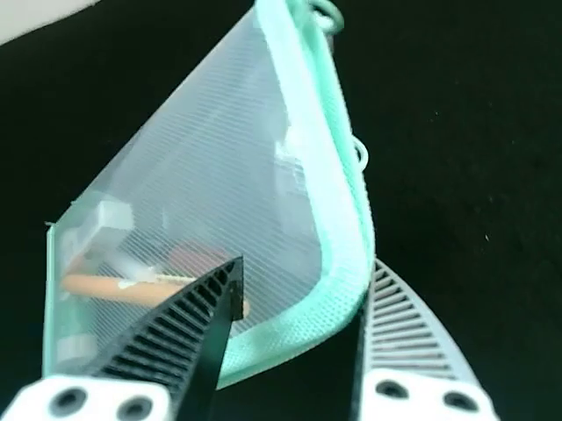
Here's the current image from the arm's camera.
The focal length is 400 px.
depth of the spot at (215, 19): 0.347 m
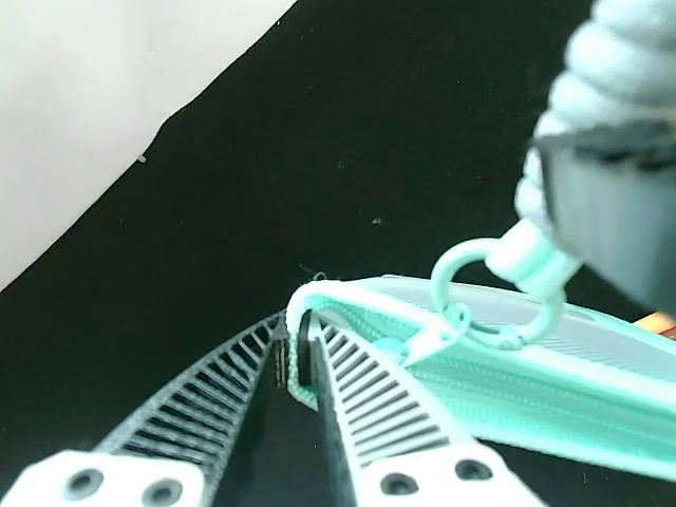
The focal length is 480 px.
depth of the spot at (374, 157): 0.345 m
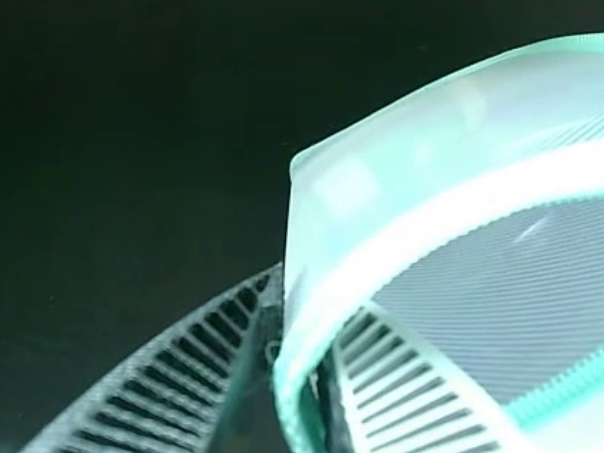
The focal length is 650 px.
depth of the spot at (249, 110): 0.330 m
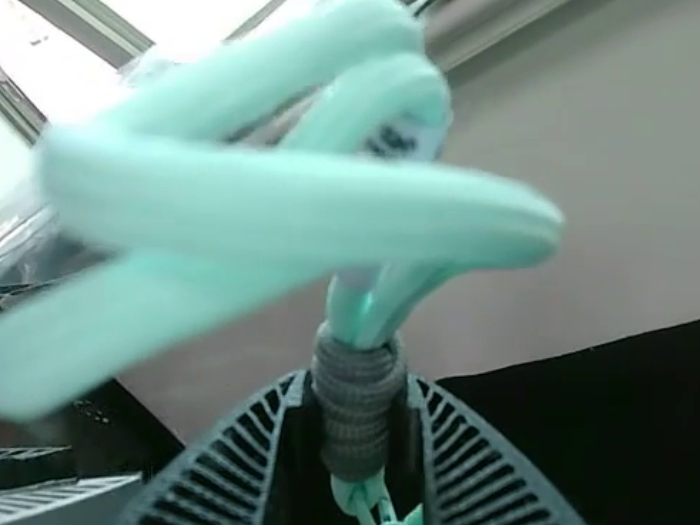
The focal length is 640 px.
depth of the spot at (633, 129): 0.371 m
